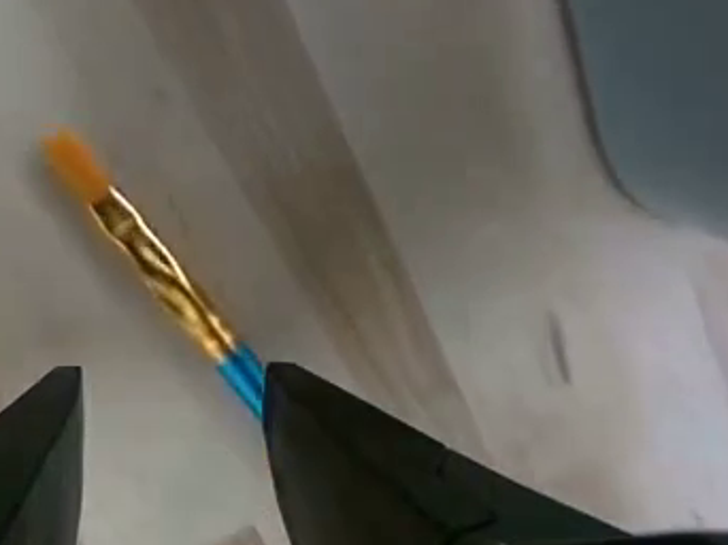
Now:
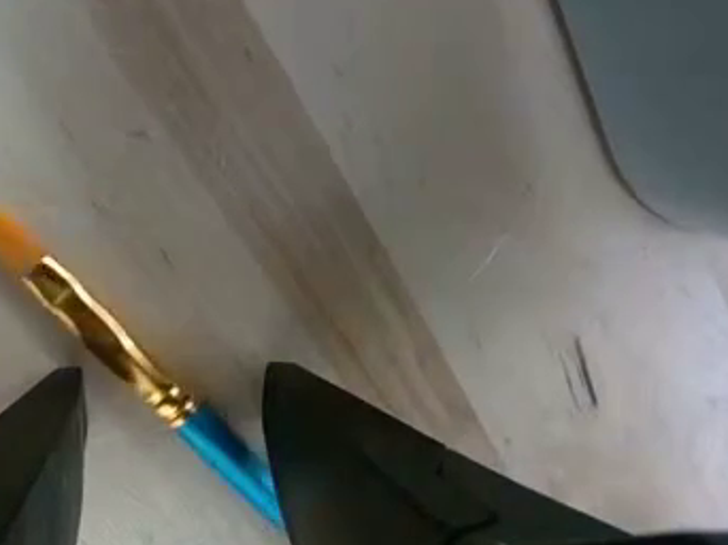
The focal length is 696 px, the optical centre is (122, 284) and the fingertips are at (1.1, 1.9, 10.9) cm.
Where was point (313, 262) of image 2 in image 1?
[321, 226]
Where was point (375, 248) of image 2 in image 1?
[374, 217]
